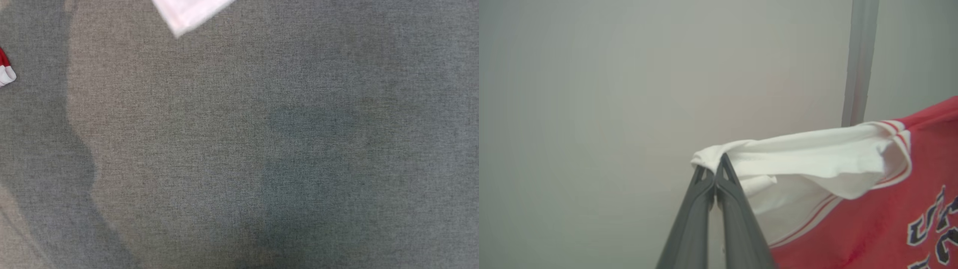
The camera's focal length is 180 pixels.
> What depth does the camera see the point at x=714, y=128 at?
13.4 in
> Which has the larger depth value, the point at x=779, y=119 or the point at x=532, y=33?
The point at x=779, y=119
> am i right that the point at x=697, y=74 is further from camera than the point at x=843, y=96
Answer yes or no.
No
> The point at x=583, y=156 — depth?
12.0 in
> How far would I have to move to get from the point at x=843, y=96 to the point at x=697, y=74 in a straight line?
12.0 in
> Please tell me the depth of the point at x=752, y=64 as seen from the camera.
12.7 in
> Please determine how far apart the point at x=714, y=128 and the point at x=583, y=156 are.
8.9 in
> What is the distance between the point at x=752, y=64 and the point at x=779, y=119, measured point to point?
4.7 in
